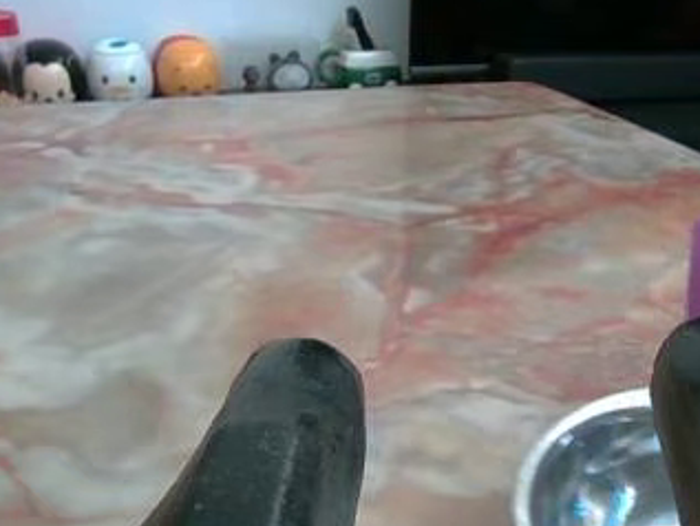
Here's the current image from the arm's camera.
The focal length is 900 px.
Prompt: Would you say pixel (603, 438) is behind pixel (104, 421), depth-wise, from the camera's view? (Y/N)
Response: N

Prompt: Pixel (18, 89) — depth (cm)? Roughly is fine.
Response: Measured from the camera, pixel (18, 89) is 139 cm away.

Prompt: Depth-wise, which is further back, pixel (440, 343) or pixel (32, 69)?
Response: Between pixel (440, 343) and pixel (32, 69), the object deeper in the scene is pixel (32, 69).

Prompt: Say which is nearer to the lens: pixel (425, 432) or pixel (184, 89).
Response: In the comparison between pixel (425, 432) and pixel (184, 89), the closer to the camera is pixel (425, 432).

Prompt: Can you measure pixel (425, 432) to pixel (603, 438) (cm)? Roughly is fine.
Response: As the crow flies, pixel (425, 432) to pixel (603, 438) is 10 cm.

